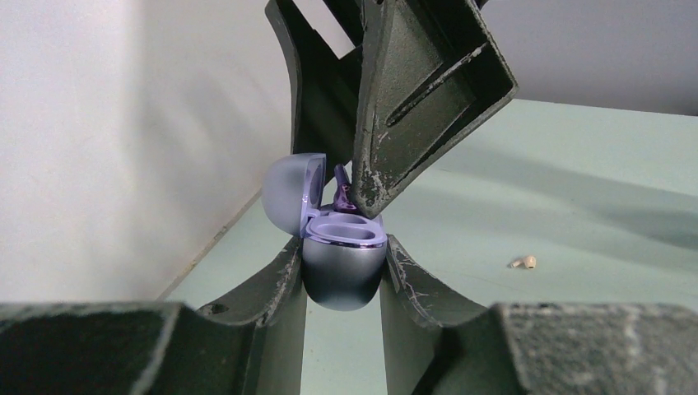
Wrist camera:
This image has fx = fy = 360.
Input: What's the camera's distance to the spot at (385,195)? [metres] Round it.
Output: Looks like 0.14m.
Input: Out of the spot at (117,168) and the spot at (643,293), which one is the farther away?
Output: The spot at (117,168) sits farther back.
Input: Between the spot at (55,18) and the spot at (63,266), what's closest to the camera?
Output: That would be the spot at (55,18).
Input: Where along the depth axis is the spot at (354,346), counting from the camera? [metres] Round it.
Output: Close to 0.45m.
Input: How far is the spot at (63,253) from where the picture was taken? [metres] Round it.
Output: 0.48m, roughly.
